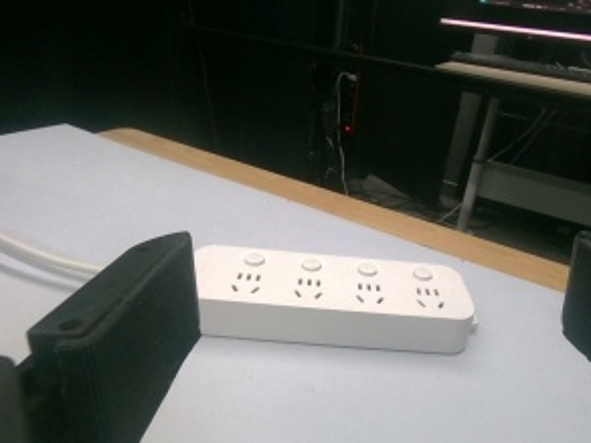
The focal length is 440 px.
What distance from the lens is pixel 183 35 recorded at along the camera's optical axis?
1529 millimetres

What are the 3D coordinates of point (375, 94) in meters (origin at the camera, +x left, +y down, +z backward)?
(-0.398, -0.629, -2.148)

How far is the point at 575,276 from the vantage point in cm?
8.8

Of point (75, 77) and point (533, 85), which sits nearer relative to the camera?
point (533, 85)

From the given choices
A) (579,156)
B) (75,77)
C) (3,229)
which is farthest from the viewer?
(579,156)

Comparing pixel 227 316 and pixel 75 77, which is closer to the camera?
pixel 227 316

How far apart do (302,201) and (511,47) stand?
144.5cm

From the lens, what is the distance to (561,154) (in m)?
1.797

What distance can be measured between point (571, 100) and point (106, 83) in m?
1.260

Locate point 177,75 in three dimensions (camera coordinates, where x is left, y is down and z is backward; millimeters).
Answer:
(407, -507, -1570)

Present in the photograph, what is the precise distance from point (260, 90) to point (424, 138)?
0.833 m

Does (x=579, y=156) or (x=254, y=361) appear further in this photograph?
(x=579, y=156)

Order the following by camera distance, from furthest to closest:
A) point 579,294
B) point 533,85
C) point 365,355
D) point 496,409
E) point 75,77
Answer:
point 75,77
point 533,85
point 365,355
point 496,409
point 579,294

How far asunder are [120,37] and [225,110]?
474 mm

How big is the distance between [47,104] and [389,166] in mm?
1505

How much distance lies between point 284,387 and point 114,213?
0.276 metres

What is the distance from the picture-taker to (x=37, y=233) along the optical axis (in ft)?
1.328

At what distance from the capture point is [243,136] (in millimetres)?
1769

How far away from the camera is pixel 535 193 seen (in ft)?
5.432

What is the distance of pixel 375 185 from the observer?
2323mm

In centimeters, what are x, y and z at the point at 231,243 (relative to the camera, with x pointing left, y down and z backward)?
(5.8, 2.1, -41.2)

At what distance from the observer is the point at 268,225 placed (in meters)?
0.451

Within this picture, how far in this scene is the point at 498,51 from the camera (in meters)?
1.614
